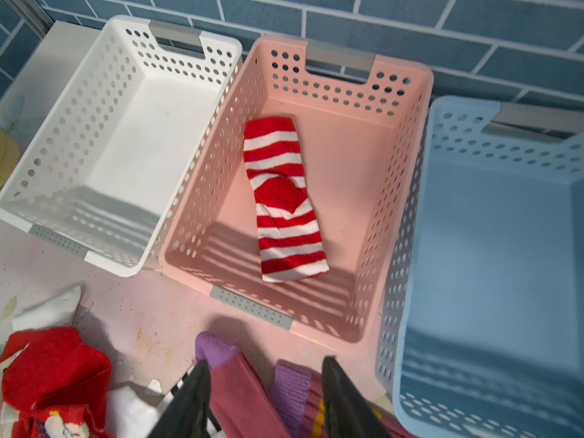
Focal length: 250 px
Q: how far are the fingertips from the red-white striped sock?
A: 33.0 centimetres B: 23.5 centimetres C: 16.7 centimetres
Answer: B
How far is the pink basket near (x=395, y=212) from my fingertips?
A: 78.4 centimetres B: 40.7 centimetres C: 21.2 centimetres
Answer: C
How far in front of the end effector tip, along its axis, is the blue basket near (x=512, y=152)?
A: 37.8 centimetres B: 22.8 centimetres
Answer: B
In the image seen by the wrist camera, must the arm shift upward or downward to aim at the white basket near (x=64, y=125)?
A: up B: down
Answer: A
left or right of the jaws: the blue basket near (x=512, y=152)
A: left B: right
Answer: B
Relative to the gripper, how far over to the left or right is the white basket near (x=64, y=125)?
A: left: 26.0 centimetres B: right: 26.0 centimetres
Answer: A
